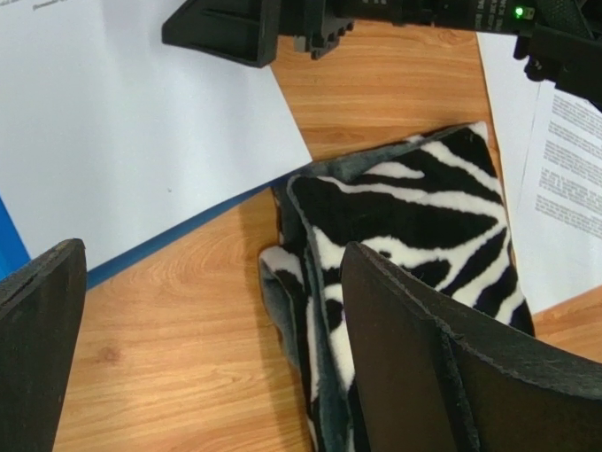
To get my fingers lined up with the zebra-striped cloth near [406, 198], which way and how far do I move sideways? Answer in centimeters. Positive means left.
-15.1
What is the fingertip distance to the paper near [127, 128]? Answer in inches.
10.8
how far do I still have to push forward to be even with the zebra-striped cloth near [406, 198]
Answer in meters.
0.205
